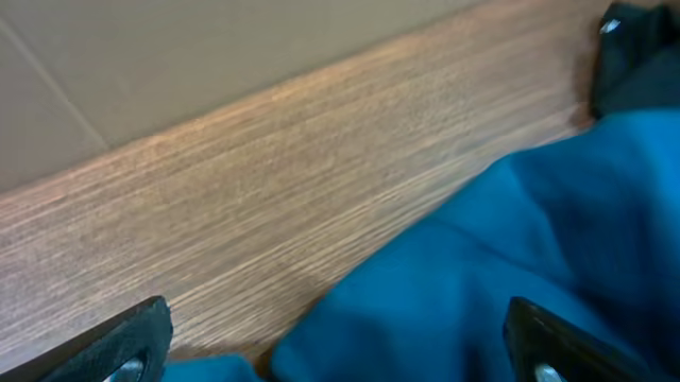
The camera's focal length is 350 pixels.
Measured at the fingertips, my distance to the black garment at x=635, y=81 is 9.4 in.
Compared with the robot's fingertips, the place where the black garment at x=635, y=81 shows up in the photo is higher.
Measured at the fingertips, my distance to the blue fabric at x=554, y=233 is 4.9 in.
